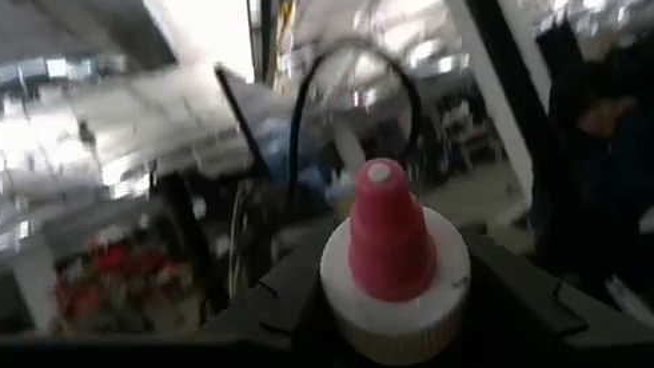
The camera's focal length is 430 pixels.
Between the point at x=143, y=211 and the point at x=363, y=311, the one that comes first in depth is the point at x=363, y=311.
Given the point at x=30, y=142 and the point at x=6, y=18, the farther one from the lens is the point at x=30, y=142.
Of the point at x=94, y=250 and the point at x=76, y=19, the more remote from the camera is the point at x=94, y=250.
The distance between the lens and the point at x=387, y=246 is 0.2 feet.
